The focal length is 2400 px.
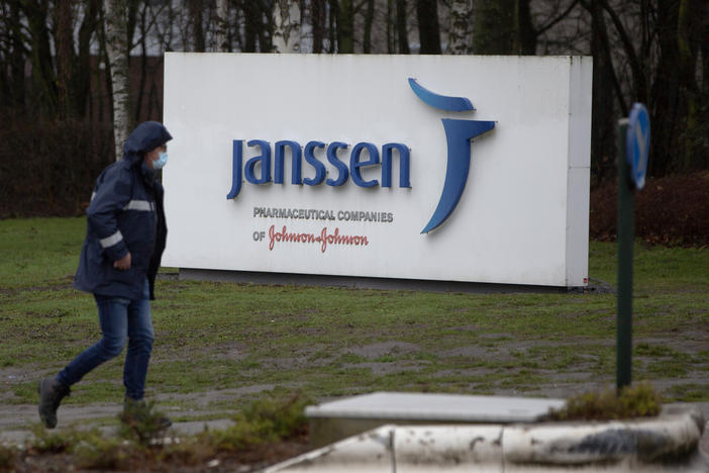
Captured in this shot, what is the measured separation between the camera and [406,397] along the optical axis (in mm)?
12242

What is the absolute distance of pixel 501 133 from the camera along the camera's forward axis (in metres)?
32.5

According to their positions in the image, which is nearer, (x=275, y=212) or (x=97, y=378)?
(x=97, y=378)

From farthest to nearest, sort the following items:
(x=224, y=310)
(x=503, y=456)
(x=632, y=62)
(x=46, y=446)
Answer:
(x=632, y=62) > (x=224, y=310) > (x=46, y=446) > (x=503, y=456)

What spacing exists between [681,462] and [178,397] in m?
7.89

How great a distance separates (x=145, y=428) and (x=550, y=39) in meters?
61.9

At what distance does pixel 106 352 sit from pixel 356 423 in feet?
13.9

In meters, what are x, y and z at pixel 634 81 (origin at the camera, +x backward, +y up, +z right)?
(-64.50, 4.16, 7.52)

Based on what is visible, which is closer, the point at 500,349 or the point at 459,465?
the point at 459,465

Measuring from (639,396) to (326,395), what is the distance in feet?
21.4

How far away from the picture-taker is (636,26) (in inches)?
2756

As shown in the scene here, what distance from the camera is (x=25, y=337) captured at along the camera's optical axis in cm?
2572

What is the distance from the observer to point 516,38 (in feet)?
191

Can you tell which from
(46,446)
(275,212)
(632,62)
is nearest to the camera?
(46,446)

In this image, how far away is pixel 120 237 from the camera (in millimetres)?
14648

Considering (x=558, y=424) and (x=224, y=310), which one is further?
(x=224, y=310)

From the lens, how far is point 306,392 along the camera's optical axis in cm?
1803

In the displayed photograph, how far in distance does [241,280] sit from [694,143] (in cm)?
2004

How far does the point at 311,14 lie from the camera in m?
47.7

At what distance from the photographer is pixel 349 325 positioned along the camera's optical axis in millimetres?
26094

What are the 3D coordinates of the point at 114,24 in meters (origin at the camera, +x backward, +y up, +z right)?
(-41.62, 3.66, -4.15)

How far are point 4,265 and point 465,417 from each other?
3241 cm

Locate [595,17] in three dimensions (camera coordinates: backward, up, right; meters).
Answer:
(-63.09, 5.74, 6.32)
